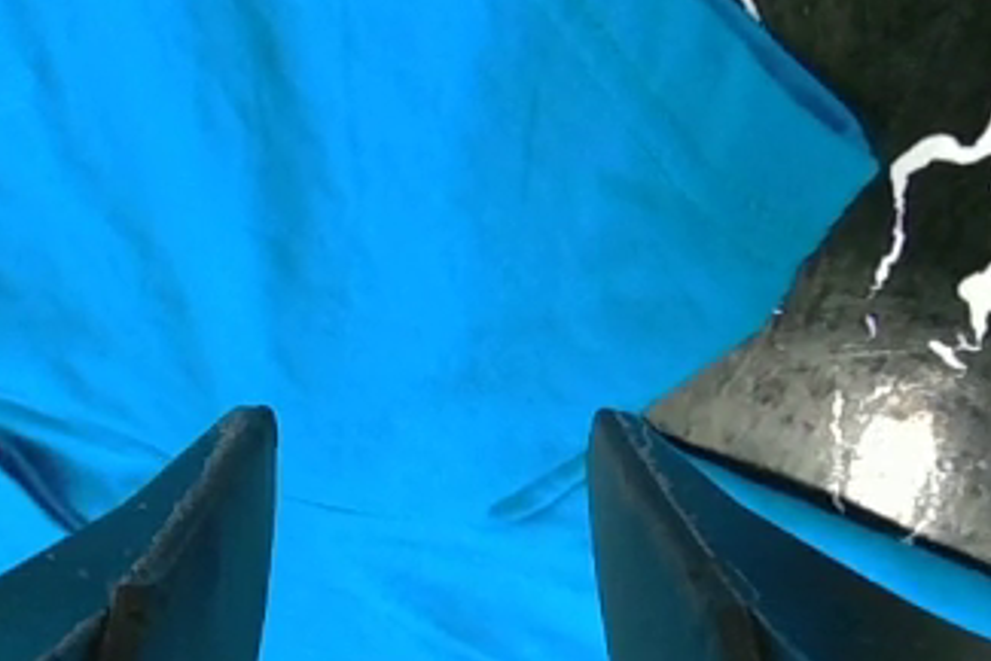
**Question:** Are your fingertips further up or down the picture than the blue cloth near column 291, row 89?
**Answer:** down

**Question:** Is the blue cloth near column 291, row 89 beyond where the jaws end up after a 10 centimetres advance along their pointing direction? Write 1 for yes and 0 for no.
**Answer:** 0

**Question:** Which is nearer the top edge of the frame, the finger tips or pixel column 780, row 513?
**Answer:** the finger tips

